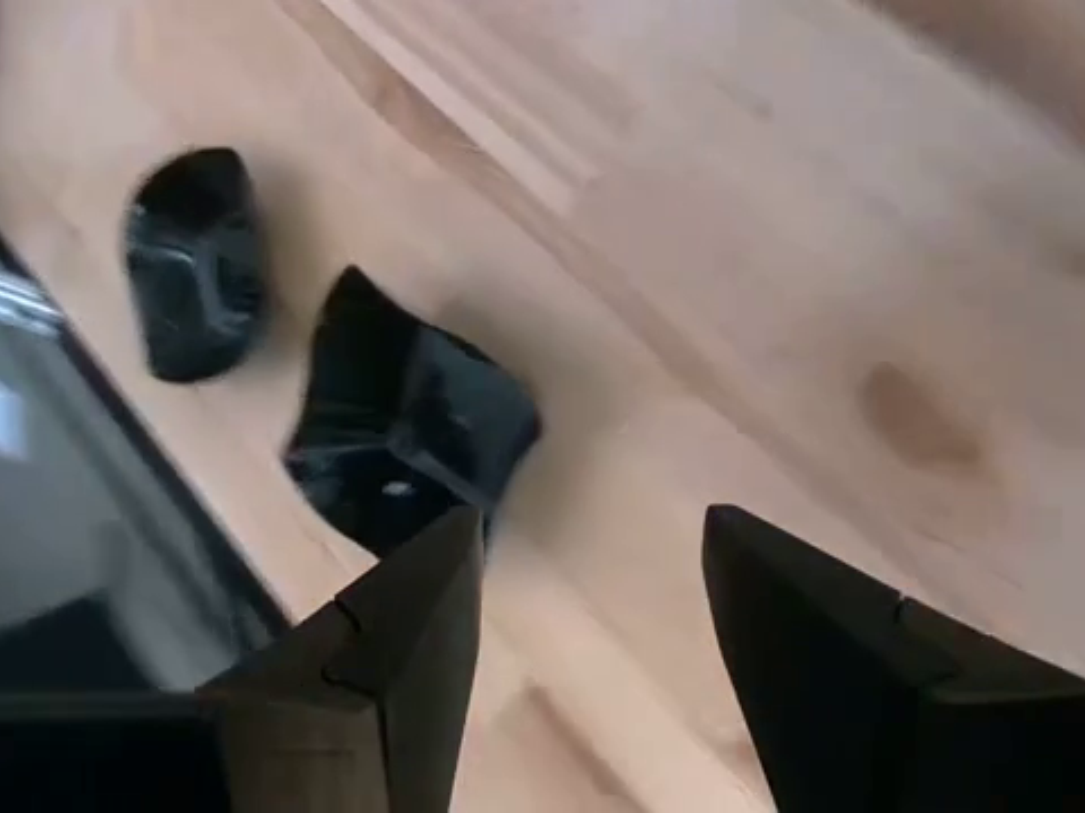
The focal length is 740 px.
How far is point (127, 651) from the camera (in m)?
0.434
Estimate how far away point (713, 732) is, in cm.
23.2
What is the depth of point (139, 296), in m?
0.311
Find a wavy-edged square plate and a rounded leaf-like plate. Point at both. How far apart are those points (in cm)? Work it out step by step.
Wavy-edged square plate: pixel (401, 423), depth ≈ 22.9 cm
Rounded leaf-like plate: pixel (202, 263), depth ≈ 29.2 cm
Gap in the image plane ≈ 11.1 cm
Depth gap = 29.2 - 22.9 = 6.3 cm
Total distance = √(gap in the image plane² + depth gap²) = √(11.1² + 6.3²) = 12.8 cm
